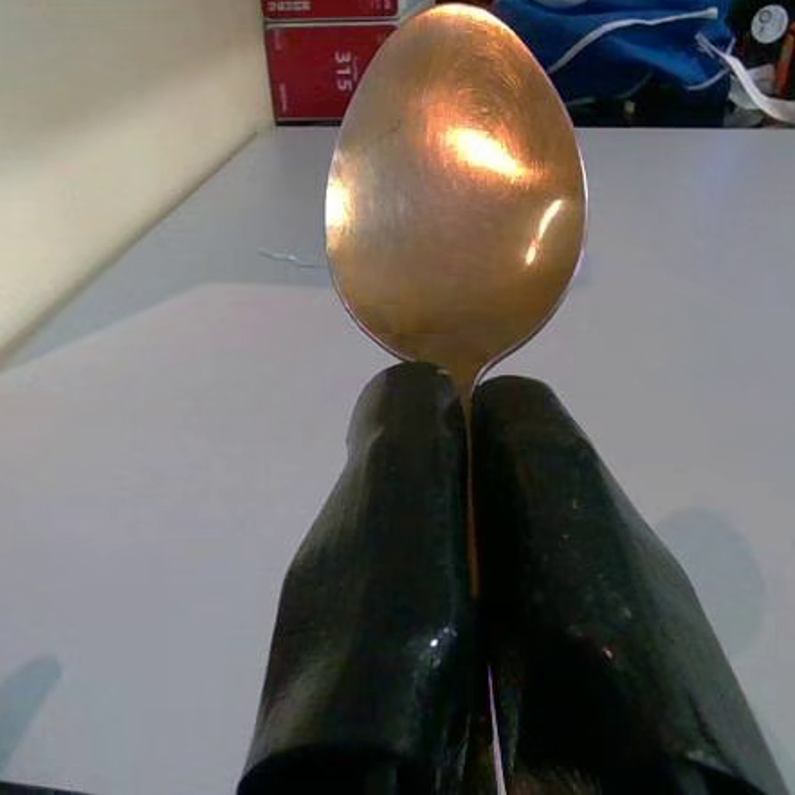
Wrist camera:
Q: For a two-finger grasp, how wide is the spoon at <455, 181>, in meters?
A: 0.045 meters.
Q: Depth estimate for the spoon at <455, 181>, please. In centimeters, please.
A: 11.7 centimeters.
